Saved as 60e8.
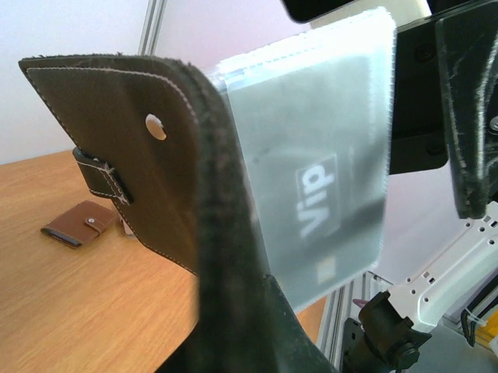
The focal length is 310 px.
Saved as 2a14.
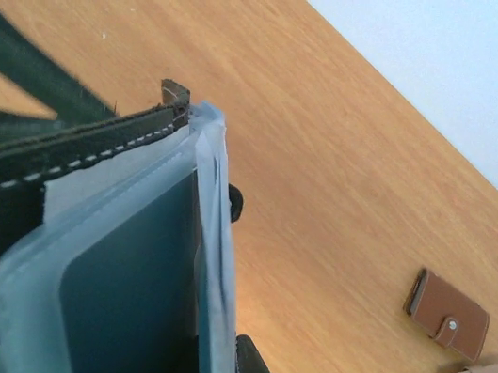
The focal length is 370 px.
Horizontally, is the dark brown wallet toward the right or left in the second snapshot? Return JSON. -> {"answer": "right"}
